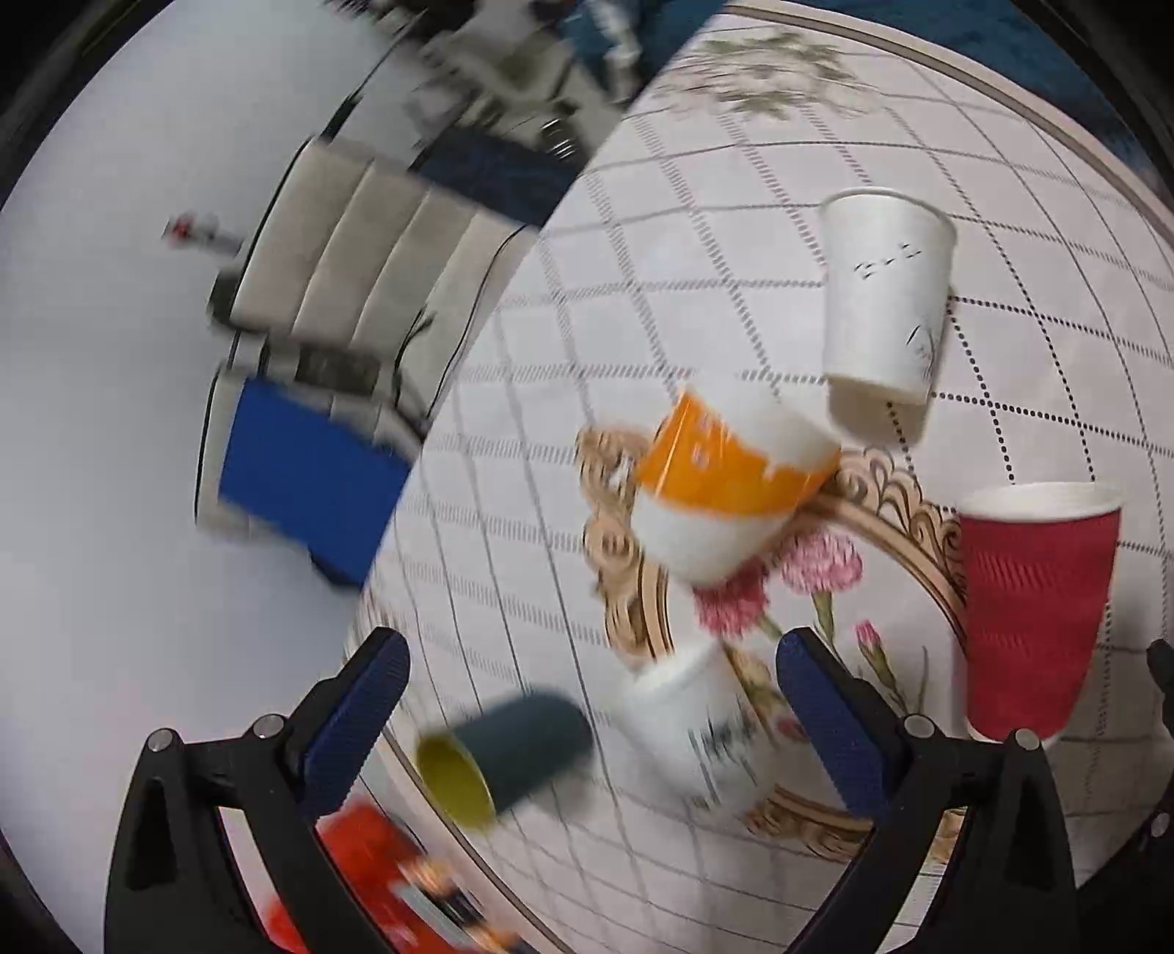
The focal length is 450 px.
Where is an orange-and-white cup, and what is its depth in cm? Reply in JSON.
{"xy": [726, 483], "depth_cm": 16.7}
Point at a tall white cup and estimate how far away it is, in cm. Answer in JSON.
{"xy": [885, 293], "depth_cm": 13.7}
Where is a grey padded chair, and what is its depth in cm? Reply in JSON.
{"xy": [366, 243], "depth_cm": 69.7}
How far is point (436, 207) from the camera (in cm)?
72.8
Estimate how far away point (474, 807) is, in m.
0.216
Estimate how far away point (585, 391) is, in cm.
28.2
